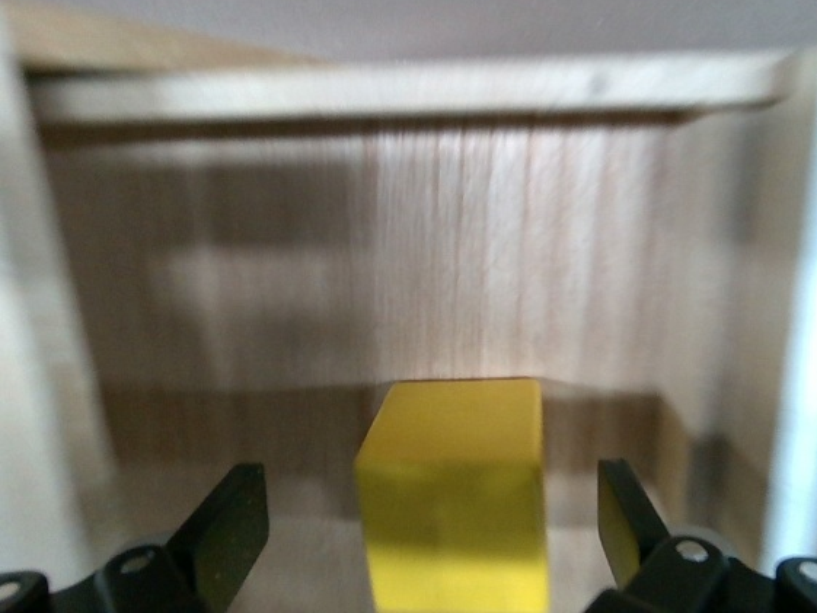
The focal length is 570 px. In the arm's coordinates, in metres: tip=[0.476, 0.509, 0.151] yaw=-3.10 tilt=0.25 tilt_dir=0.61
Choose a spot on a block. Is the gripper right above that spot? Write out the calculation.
Block: pixel (456, 497)
Spot straight below the gripper: (432, 470)
Offset right in the image ≈ 0.009 m
Offset up in the image ≈ 0.001 m
Image right, in the arm's axes = (cos(yaw), sin(yaw)) = (cos(-3.10), sin(-3.10)) = (-0.999, -0.042)
Image up, in the arm's axes = (-sin(yaw), cos(yaw)) = (0.042, -0.999)
Move = offset right × image right + offset up × image up = 0.009 × (-0.999, -0.042) + 0.001 × (0.042, -0.999) = (-0.009, -0.001) m
Goal = tip + move = (0.476, 0.509) + (-0.009, -0.001) = (0.467, 0.508) m
Distance to move = √((-0.009)² + (-0.001)²) = 0.009 m
Lined up (within 0.02 m)? 0.009 < 0.02, so yes
